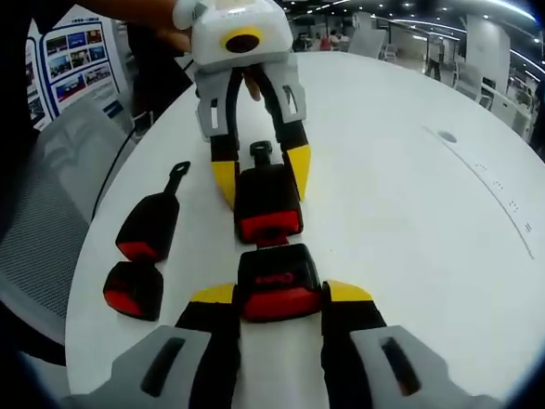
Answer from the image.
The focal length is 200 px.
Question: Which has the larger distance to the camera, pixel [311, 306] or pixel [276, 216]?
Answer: Pixel [276, 216].

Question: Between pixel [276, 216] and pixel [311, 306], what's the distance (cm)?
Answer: 6.9 cm.

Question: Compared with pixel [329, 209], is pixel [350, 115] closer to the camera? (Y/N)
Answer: N.

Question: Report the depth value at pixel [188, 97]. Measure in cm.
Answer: 64.4 cm.

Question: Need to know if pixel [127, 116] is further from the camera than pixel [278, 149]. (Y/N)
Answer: Y.

